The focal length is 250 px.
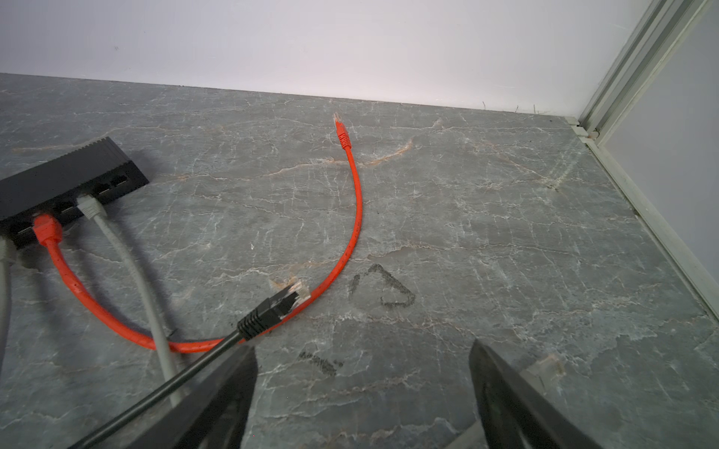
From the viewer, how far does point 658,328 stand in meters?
0.173

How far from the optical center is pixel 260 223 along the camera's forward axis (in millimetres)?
233

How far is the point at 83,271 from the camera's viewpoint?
20.1cm

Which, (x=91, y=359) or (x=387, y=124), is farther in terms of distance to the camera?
(x=387, y=124)

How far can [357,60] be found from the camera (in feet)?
1.260

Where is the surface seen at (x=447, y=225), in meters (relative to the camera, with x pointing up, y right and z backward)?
(-0.009, 0.077, -0.232)

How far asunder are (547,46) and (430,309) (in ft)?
1.247

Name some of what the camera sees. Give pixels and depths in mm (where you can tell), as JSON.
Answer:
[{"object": "black plug", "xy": [278, 305], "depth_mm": 145}, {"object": "small black switch", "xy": [66, 175], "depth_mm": 233}, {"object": "grey cable", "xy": [128, 264]}, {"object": "red cable", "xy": [356, 231]}, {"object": "loose red plug", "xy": [342, 134], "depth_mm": 304}]

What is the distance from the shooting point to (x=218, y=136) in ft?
1.073

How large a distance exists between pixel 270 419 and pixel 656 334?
0.254m

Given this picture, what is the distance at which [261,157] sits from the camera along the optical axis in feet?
0.974

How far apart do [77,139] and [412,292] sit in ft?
1.462

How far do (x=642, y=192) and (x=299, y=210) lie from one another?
0.409 metres

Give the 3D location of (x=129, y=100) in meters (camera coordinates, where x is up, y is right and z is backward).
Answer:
(0.166, -0.362, -0.390)

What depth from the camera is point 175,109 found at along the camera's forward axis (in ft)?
1.224

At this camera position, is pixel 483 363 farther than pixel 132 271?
No

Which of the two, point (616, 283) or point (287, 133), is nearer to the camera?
point (616, 283)

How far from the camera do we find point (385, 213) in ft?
0.789
